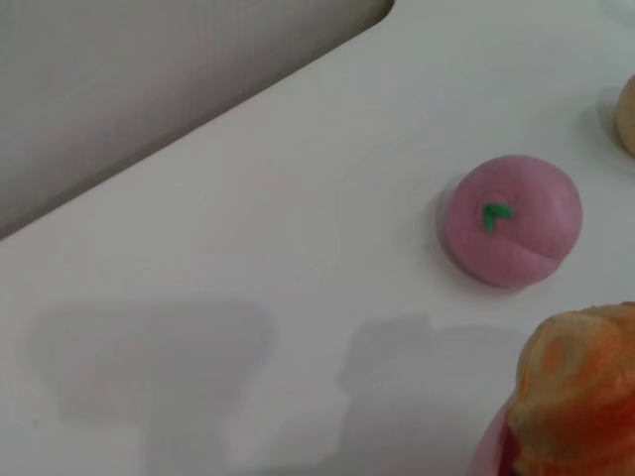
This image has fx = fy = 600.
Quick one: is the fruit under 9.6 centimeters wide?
yes

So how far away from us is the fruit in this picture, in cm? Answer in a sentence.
The camera is separated from the fruit by 28.2 centimeters.

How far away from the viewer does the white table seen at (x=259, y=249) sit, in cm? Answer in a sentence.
Along the camera's viewing axis, the white table is 30.4 centimeters out.

